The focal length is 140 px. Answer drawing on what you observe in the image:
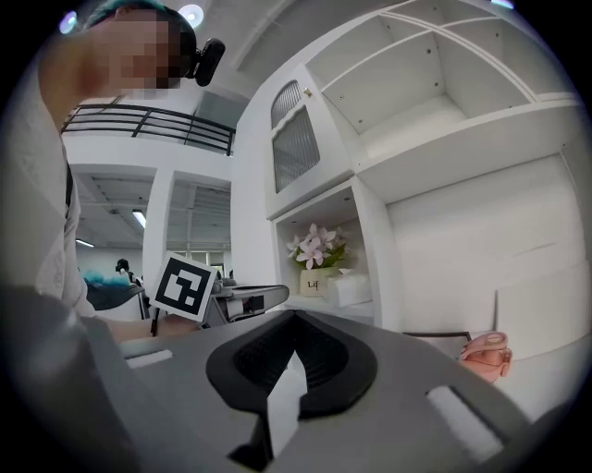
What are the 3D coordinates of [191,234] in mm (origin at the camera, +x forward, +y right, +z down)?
(3346, -2914, -108)

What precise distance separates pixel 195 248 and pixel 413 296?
16.312 ft

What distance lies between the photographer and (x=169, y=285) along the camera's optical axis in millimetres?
116

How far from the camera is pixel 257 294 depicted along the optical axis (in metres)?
0.178

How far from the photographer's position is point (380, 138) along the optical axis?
0.407 m

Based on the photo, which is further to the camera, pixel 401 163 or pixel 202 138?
pixel 202 138

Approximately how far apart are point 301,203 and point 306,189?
0.146ft

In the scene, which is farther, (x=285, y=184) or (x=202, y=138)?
(x=202, y=138)

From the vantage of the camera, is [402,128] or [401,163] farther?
[402,128]

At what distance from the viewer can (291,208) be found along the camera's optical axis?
1.228 feet

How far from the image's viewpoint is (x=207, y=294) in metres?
0.134

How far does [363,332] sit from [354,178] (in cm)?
25.6

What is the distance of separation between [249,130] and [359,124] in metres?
1.638

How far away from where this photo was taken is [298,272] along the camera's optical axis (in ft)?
1.457

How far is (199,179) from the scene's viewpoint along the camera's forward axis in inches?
64.09

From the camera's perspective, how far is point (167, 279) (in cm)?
11.7

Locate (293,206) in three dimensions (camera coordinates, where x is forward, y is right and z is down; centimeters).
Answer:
(36.6, -0.7, -8.4)

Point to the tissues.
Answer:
(351, 288)
